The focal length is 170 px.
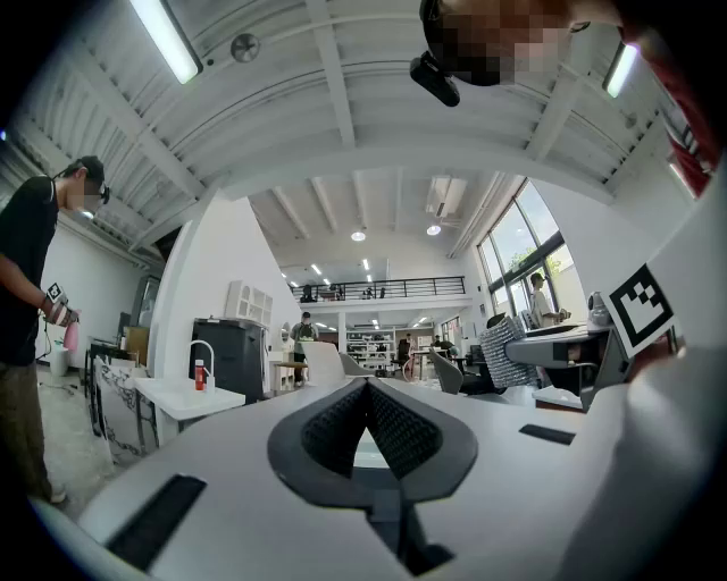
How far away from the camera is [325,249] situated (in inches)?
257.38

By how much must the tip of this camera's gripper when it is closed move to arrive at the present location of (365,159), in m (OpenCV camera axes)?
(0.024, -1.213, 1.170)

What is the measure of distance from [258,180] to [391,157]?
1287 millimetres

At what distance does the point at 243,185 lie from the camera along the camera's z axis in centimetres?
138.3

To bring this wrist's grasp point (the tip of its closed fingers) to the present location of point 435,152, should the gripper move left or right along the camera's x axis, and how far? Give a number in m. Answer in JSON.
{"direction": "right", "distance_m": 0.642}

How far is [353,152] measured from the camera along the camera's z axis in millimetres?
1210

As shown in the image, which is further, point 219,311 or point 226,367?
point 219,311

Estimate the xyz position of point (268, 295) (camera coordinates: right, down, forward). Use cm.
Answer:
(-193.1, 8.5, 330.4)

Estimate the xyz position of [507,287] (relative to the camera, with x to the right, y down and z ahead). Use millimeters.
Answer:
(4242, -113, 4109)

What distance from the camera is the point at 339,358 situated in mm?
1559

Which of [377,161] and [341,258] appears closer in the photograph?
[377,161]

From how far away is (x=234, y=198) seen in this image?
1.51 metres

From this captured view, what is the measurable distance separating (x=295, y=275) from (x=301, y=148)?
5992 millimetres

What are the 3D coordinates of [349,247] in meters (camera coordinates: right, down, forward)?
(-0.474, -1.690, 6.473)

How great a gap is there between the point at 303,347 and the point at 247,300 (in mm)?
2066

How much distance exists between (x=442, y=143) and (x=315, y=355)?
2.13 meters

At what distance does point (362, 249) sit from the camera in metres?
6.44

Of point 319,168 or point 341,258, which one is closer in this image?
point 319,168

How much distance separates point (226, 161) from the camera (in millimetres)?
1277

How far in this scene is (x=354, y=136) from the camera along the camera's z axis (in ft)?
3.97

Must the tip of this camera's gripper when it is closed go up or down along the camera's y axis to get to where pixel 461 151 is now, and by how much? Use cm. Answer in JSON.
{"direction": "up", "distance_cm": 131.0}

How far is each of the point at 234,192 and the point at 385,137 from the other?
1619mm

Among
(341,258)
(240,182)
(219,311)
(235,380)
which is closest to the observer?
(235,380)

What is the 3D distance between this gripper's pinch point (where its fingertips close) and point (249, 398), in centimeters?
163.5

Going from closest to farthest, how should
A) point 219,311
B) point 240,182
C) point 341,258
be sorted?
1. point 240,182
2. point 219,311
3. point 341,258

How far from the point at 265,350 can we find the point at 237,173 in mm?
1867

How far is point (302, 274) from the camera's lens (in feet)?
22.24
